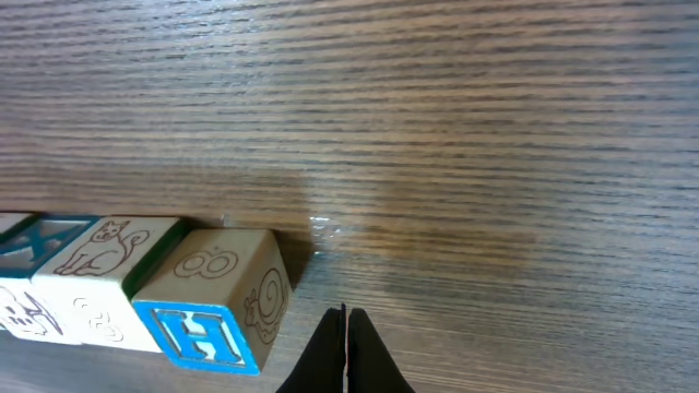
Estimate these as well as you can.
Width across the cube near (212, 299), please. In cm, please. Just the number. 4.3
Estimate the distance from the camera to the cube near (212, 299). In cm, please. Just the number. 8.6
